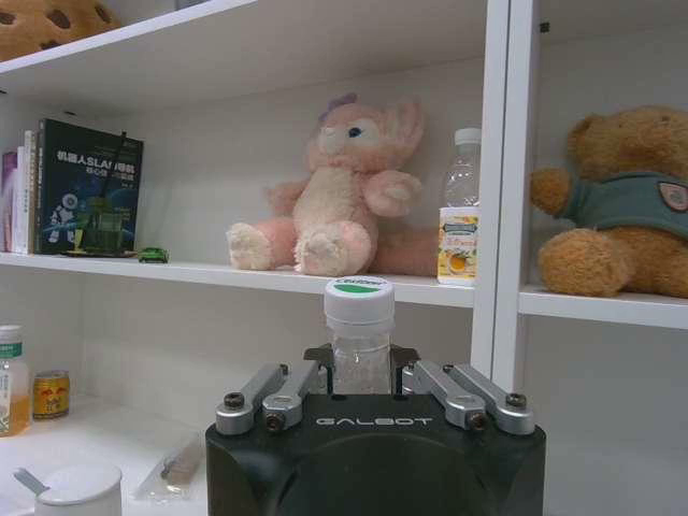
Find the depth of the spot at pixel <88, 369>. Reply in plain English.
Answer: The picture puts the spot at pixel <88, 369> at a depth of 1026mm.
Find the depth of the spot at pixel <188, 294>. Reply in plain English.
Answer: The picture puts the spot at pixel <188, 294> at a depth of 874mm.
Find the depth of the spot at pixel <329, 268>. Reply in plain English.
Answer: The picture puts the spot at pixel <329, 268> at a depth of 479mm.
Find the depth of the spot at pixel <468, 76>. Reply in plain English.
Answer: The picture puts the spot at pixel <468, 76> at a depth of 619mm.
